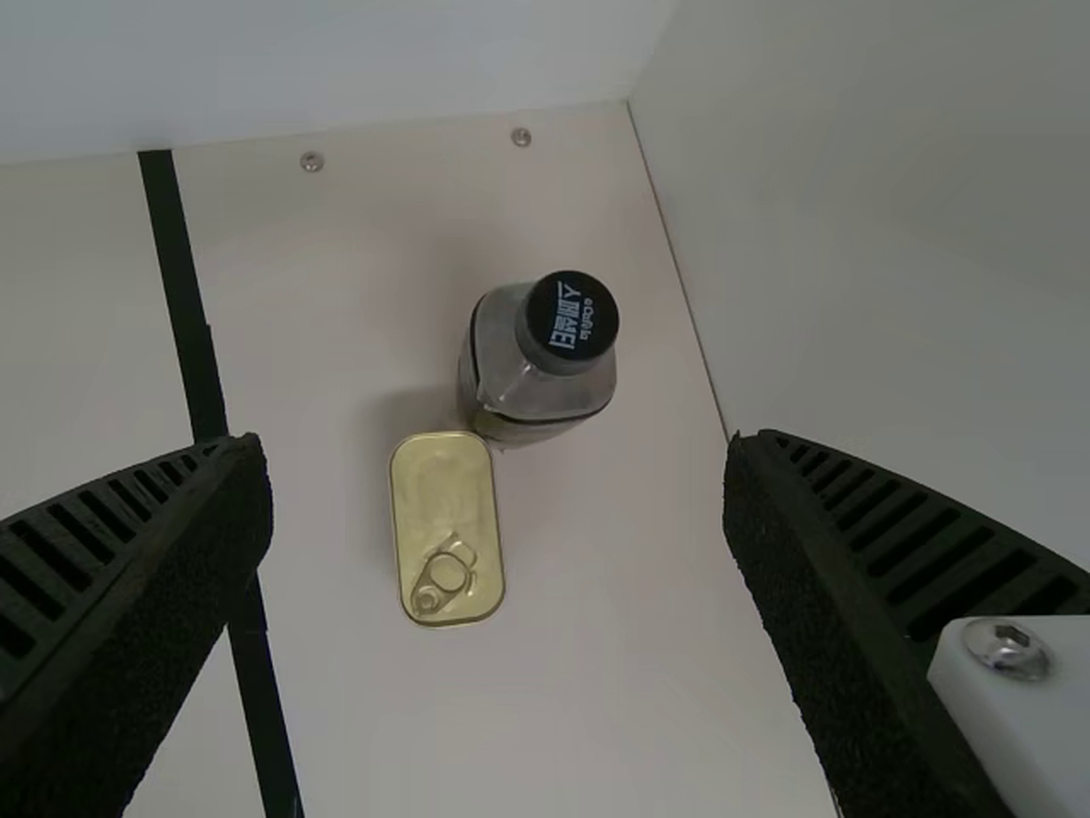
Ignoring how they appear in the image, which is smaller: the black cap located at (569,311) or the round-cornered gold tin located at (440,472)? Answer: the black cap
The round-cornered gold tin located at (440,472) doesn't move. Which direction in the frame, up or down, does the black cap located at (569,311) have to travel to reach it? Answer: down
